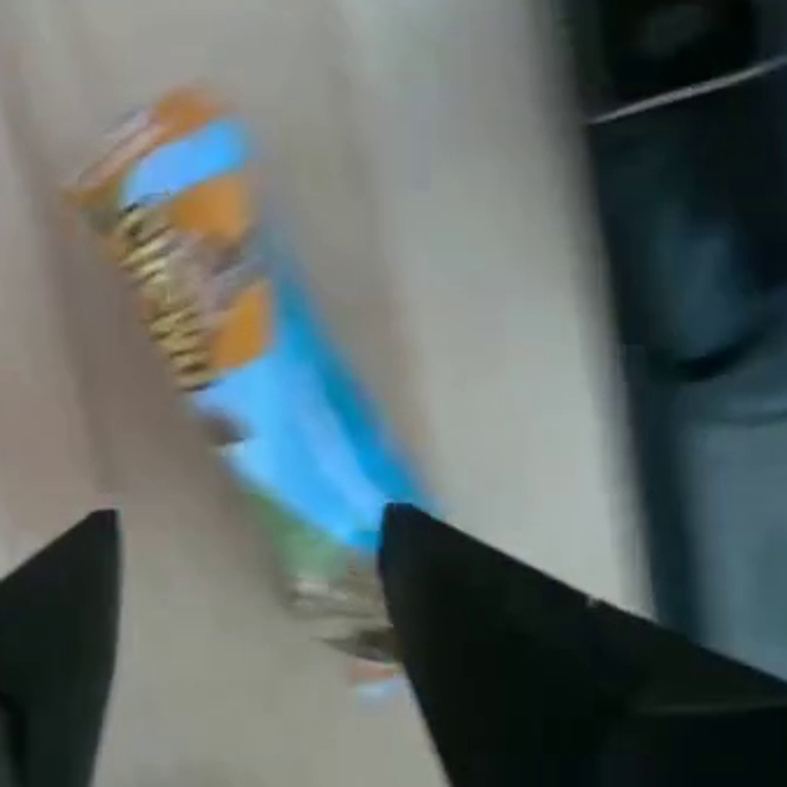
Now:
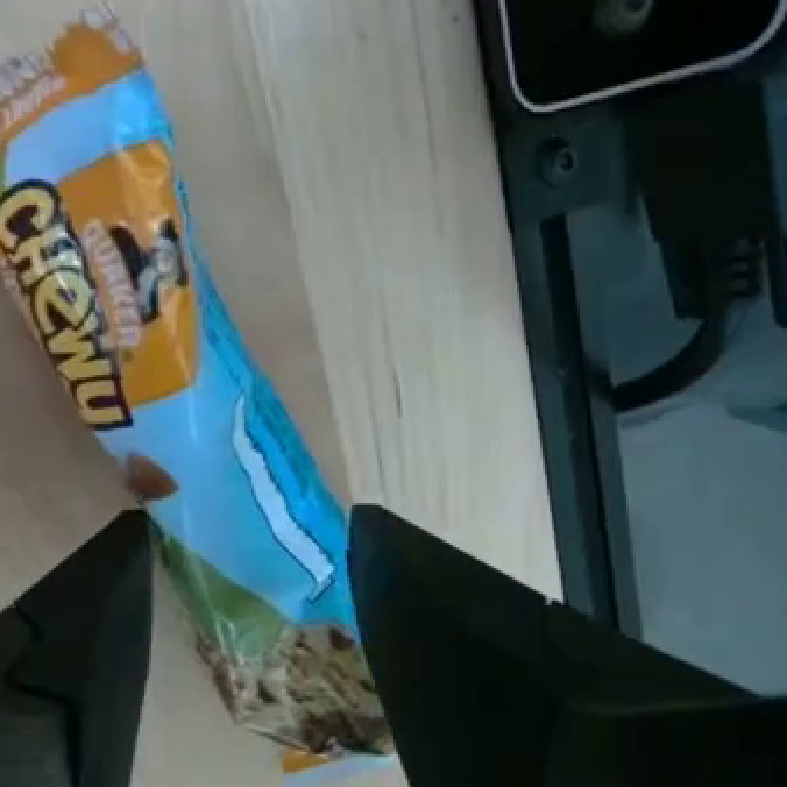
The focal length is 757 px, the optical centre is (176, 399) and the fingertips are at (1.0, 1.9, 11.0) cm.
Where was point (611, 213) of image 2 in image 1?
[680, 207]
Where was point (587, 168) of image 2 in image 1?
[653, 166]
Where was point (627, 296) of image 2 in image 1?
[696, 289]
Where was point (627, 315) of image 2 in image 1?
[698, 306]
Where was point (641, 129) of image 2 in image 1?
[691, 130]
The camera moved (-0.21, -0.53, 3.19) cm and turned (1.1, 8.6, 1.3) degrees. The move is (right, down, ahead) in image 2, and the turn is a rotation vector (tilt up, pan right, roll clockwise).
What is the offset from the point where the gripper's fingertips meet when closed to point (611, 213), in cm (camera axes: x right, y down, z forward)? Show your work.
Match in image 1: (680, 207)
Lens distortion: small
Corrected for the turn = (680, 207) rotated by (-1.1, -8.6, -1.3) degrees = (524, 228)
Disparity in x = 524 - 611 = -87 px
Pixels from centre = 524 - 176 = 348 px
Depth = (focal length * move right - pixels from centre * move ahead) / disparity = (757 * (-0.21) - 348 * 3.19) / (-87) = (-158.97 - 1110.12) / (-87) = -1269.09 / (-87) = 14.6 cm
Right of the camera = (x - centre x) * depth / focal length = (611 - 176) * 14.6 / 757 = 8.4 cm
Down from the camera = (y - centre y) * depth / focal length = (213 - 399) * 14.6 / 757 = -3.6 cm
Offset = (right, down, depth) - fingertips = (8.4, -3.6, 14.6) - (1.0, 1.9, 11.0) = (7.4, -5.5, 3.6) cm
Is that point where the fingertips would close? no
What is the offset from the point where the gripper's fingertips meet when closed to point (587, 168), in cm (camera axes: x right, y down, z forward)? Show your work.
Match in image 1: (653, 166)
Lens distortion: small
Corrected for the turn = (653, 166) rotated by (-1.1, -8.6, -1.3) degrees = (500, 190)
Disparity in x = 500 - 587 = -87 px
Pixels from centre = 500 - 176 = 324 px
Depth = (focal length * move right - pixels from centre * move ahead) / disparity = (757 * (-0.21) - 324 * 3.19) / (-87) = (-158.97 - 1033.56) / (-87) = -1192.53 / (-87) = 13.7 cm
Right of the camera = (x - centre x) * depth / focal length = (587 - 176) * 13.7 / 757 = 7.4 cm
Down from the camera = (y - centre y) * depth / focal length = (168 - 399) * 13.7 / 757 = -4.2 cm
Offset = (right, down, depth) - fingertips = (7.4, -4.2, 13.7) - (1.0, 1.9, 11.0) = (6.4, -6.1, 2.7) cm
Is that point where the fingertips would close? no
